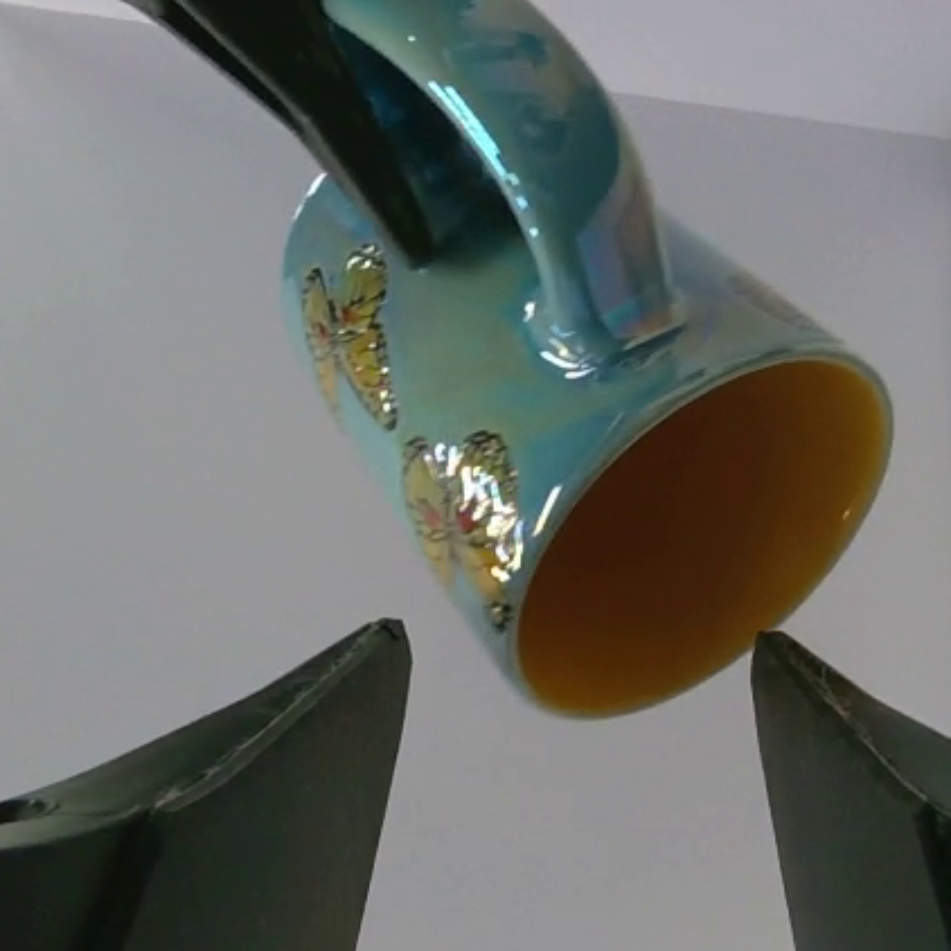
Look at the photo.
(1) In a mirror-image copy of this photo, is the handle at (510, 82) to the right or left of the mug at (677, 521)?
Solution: right
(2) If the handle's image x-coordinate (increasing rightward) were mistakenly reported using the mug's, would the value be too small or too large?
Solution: too large
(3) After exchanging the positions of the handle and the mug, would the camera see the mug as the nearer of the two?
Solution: yes
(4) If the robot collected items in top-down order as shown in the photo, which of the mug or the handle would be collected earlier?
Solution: the handle
